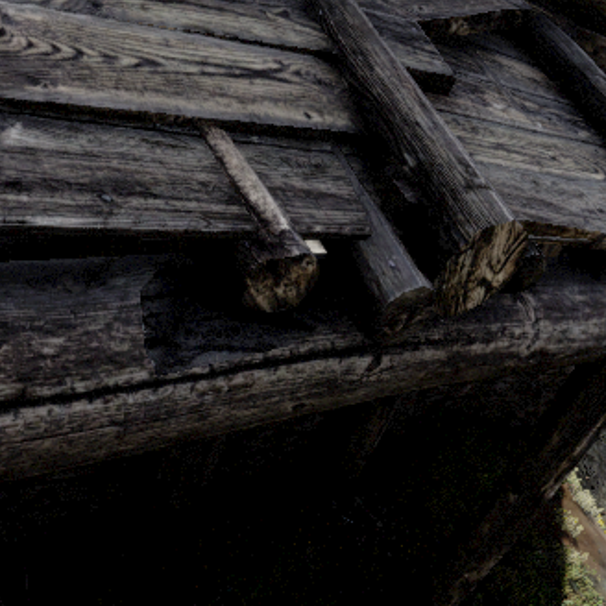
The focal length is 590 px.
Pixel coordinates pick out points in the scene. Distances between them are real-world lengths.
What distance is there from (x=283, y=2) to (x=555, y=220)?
146 cm

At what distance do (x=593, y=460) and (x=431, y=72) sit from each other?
12329 millimetres

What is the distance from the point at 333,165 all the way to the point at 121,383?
109 centimetres

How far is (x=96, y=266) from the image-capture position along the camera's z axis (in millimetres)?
1802

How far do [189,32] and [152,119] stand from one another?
0.51 metres

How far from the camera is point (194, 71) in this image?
6.94ft

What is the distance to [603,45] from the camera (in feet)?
16.2

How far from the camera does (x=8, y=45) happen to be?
183 centimetres

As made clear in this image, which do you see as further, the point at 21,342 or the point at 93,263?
the point at 93,263

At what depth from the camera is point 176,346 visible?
1.79 metres

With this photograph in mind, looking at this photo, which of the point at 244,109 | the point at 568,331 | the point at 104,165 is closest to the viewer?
the point at 104,165

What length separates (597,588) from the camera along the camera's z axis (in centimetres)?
712

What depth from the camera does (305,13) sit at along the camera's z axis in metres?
2.65

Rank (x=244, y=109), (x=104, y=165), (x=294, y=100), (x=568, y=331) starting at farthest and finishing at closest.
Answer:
(x=568, y=331) → (x=294, y=100) → (x=244, y=109) → (x=104, y=165)

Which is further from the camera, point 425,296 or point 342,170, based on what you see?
point 342,170

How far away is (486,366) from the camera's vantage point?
2.56 m

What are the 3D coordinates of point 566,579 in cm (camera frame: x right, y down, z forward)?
(338, 355, 690)

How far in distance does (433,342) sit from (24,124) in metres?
1.50

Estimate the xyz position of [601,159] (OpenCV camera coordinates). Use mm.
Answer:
(1806, -844, 3515)

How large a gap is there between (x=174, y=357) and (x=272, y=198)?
0.58m

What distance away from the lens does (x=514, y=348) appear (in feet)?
8.50

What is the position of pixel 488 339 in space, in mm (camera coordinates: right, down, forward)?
(804, 164, 2467)

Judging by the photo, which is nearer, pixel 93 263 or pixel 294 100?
pixel 93 263
